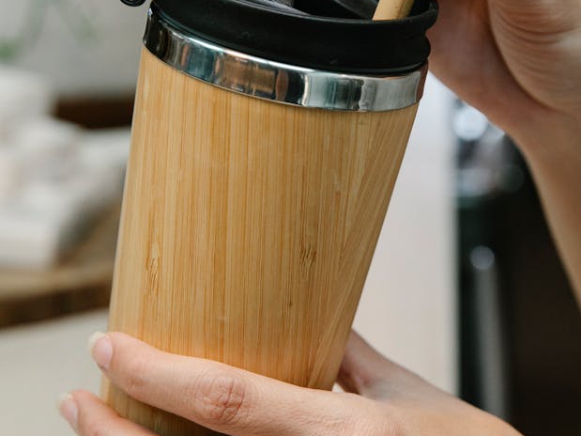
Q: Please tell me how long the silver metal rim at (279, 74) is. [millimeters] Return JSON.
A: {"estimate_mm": 81}
